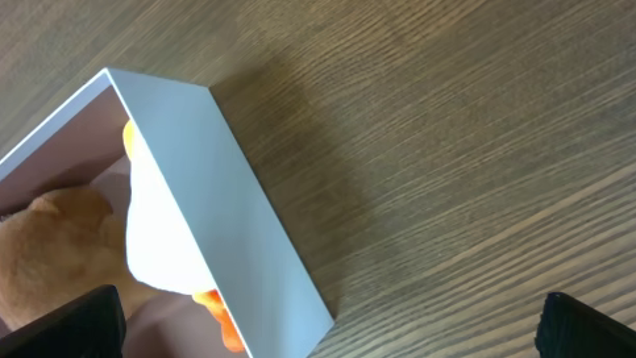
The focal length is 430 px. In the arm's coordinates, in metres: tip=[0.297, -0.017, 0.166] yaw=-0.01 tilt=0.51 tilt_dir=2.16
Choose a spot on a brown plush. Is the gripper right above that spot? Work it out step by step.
Brown plush: pixel (57, 245)
Going straight down, the gripper lands at: (426, 204)
Error right in the picture ≈ -0.238 m
Error up in the picture ≈ -0.032 m
Picture right, in the arm's axes = (cos(yaw), sin(yaw)) = (cos(-0.01), sin(-0.01)) = (1.000, -0.010)
Picture up, in the arm's axes = (-sin(yaw), cos(yaw)) = (0.010, 1.000)
Move = error right × picture right + error up × picture up = -0.238 × (1.000, -0.010) + (-0.032) × (0.010, 1.000) = (-0.238, -0.030) m
New position = tip + move = (0.297, -0.017) + (-0.238, -0.030) = (0.059, -0.047) m
Distance to move = √((-0.238)² + (-0.030)²) = 0.240 m
Lined up (within 0.02 m)? 0.240 ≥ 0.02, so no
